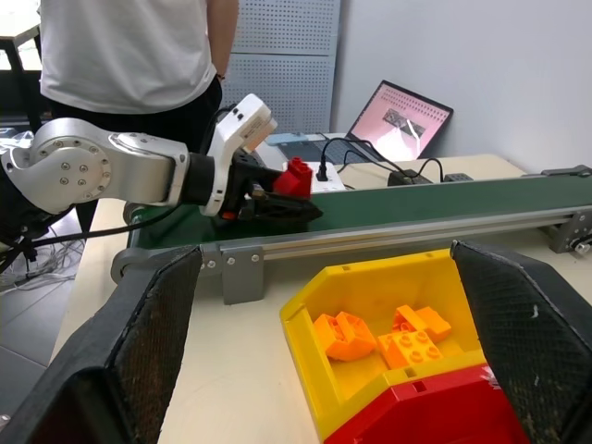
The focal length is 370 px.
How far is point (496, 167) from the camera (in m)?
0.756
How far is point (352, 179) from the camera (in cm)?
67.4
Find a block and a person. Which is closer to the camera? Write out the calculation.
Block: pixel (296, 174), depth ≈ 36.6 cm
Person: pixel (129, 55), depth ≈ 79.3 cm
Comparison: 36.6 < 79.3
Closer to the camera: block
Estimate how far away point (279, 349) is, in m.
0.335
